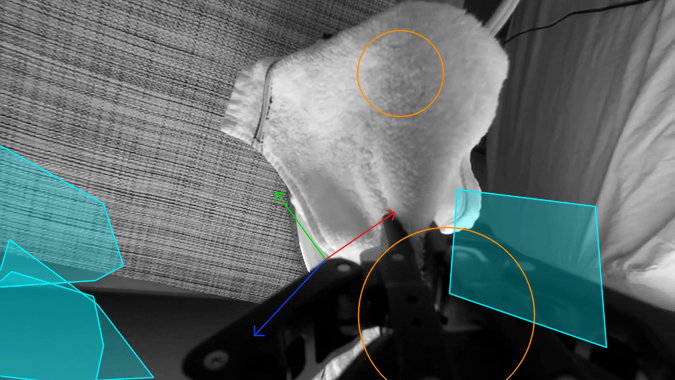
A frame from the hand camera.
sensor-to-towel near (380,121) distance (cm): 17.6
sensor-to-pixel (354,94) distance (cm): 18.5
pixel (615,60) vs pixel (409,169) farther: pixel (615,60)
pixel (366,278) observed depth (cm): 12.3
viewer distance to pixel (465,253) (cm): 13.0
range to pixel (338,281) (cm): 11.2
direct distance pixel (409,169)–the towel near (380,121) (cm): 2.8
